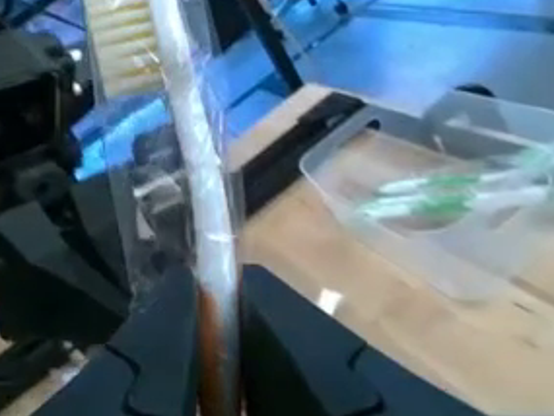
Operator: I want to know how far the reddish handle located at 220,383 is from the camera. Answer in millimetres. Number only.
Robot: 92
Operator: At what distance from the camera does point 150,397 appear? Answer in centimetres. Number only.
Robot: 6.1
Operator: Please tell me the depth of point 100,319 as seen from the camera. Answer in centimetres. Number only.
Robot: 22.6
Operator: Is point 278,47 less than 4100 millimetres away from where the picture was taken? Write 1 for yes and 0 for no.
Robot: 1
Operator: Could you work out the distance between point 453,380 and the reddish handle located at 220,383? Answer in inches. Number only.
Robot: 15.6
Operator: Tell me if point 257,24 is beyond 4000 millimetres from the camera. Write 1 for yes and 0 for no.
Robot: 0
